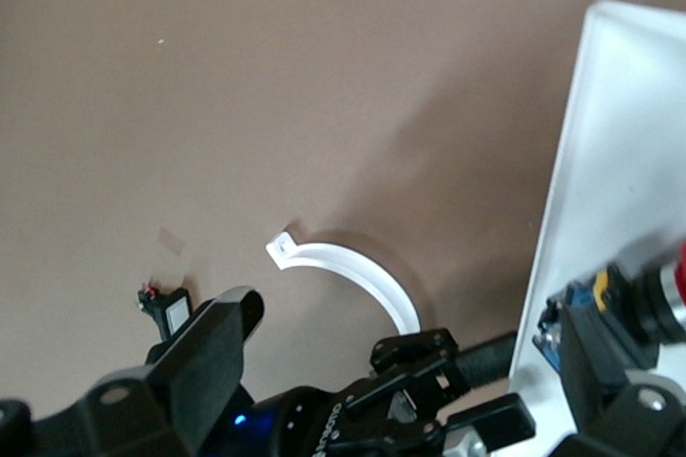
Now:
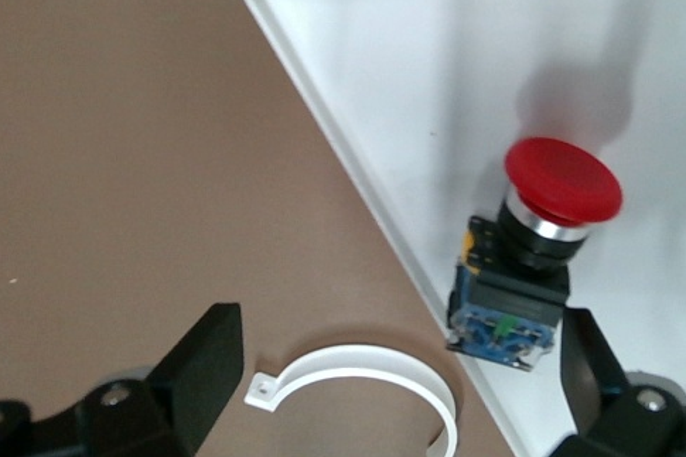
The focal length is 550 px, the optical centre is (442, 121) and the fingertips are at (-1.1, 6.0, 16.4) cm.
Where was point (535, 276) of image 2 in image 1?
[641, 339]
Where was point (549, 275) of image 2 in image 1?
[650, 343]
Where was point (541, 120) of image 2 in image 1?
out of view
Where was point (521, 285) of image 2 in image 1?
[627, 339]
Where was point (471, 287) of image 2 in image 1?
[584, 314]
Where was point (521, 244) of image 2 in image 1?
[652, 310]
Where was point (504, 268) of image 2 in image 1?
[623, 318]
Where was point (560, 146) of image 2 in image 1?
out of view
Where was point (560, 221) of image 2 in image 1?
out of view
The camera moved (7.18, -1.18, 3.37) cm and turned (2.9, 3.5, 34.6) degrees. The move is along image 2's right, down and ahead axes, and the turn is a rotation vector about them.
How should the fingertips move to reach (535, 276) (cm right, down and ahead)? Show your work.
In image 1: (641, 339)
Lens distortion: small
With the camera's turn undone = (641, 339) rotated by (-2.9, -3.5, -34.6) degrees = (703, 222)
Shift in x = 703 - 535 = 168 px
Pixels from centre = 703 - 442 = 261 px
Depth = (focal length · move right - pixels from centre · move ahead) / shift = (550 · 7.18 - 261 · 3.37) / 168 = (3949 - 879.57) / 168 = 3069.43 / 168 = 18.3 cm
Right of the camera = (x - centre x) · depth / focal length = (535 - 442) · 18.3 / 550 = 3.1 cm
Down from the camera = (y - centre y) · depth / focal length = (276 - 121) · 18.3 / 550 = 5.2 cm
Offset = (right, down, depth) - fingertips = (3.1, 5.2, 18.3) - (-1.1, 6.0, 16.4) = (4.2, -0.8, 1.9) cm
Between the fingers? no
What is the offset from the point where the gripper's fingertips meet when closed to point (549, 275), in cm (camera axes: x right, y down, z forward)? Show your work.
In image 1: (650, 343)
Lens distortion: small
With the camera's turn undone = (650, 343) rotated by (-2.9, -3.5, -34.6) degrees = (712, 221)
Shift in x = 712 - 549 = 163 px
Pixels from centre = 712 - 442 = 270 px
Depth = (focal length · move right - pixels from centre · move ahead) / shift = (550 · 7.18 - 270 · 3.37) / 163 = (3949 - 909.9) / 163 = 3039.1 / 163 = 18.6 cm
Right of the camera = (x - centre x) · depth / focal length = (549 - 442) · 18.6 / 550 = 3.6 cm
Down from the camera = (y - centre y) · depth / focal length = (275 - 121) · 18.6 / 550 = 5.2 cm
Offset = (right, down, depth) - fingertips = (3.6, 5.2, 18.6) - (-1.1, 6.0, 16.4) = (4.7, -0.8, 2.2) cm
Between the fingers? no
